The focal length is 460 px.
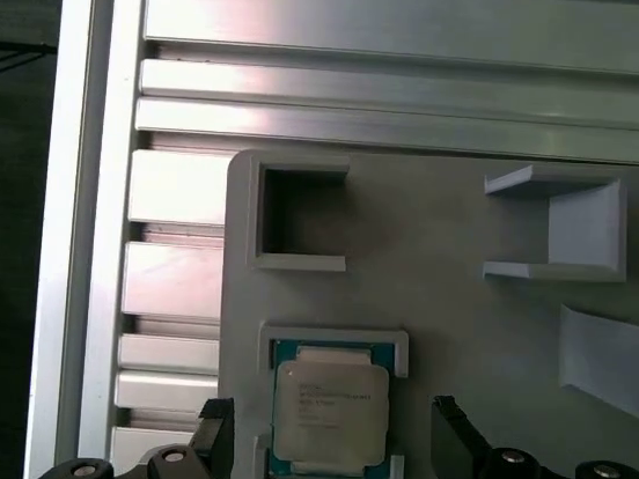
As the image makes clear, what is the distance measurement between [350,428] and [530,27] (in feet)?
0.610

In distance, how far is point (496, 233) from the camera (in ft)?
0.635

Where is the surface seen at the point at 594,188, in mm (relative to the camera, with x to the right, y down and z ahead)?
(97, -18, 165)

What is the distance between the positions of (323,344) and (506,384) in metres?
0.079

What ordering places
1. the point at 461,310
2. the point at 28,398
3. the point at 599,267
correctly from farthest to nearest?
the point at 28,398 → the point at 461,310 → the point at 599,267

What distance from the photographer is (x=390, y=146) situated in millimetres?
199

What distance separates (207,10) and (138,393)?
0.555ft

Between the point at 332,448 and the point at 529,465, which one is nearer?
the point at 529,465

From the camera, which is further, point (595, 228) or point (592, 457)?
point (592, 457)

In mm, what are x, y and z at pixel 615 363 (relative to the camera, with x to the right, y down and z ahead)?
(104, 44, 164)

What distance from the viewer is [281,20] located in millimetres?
198

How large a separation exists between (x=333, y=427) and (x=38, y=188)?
1.105 meters

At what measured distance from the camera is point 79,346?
0.643 ft

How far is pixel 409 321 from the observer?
0.192 metres

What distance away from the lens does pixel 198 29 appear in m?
0.197

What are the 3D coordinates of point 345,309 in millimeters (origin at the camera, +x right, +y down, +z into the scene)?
(11, 29, 191)

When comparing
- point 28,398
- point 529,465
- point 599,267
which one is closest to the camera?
point 529,465

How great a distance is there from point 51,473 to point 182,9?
0.182 metres

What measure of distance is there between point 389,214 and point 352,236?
18 mm

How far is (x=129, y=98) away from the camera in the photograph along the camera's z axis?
196mm

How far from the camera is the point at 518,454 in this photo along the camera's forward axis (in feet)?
0.356

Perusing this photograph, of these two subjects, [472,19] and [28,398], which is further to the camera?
[28,398]

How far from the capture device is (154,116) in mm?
197
